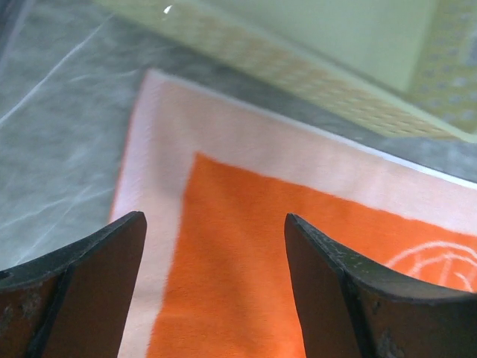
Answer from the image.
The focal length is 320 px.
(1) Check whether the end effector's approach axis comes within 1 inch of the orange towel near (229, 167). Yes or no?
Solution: no
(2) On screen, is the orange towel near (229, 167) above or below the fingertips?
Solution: above
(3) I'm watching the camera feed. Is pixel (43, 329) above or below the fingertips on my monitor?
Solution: below
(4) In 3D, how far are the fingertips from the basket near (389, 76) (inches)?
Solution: about 9.1 inches
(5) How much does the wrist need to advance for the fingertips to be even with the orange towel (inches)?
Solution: about 3.6 inches
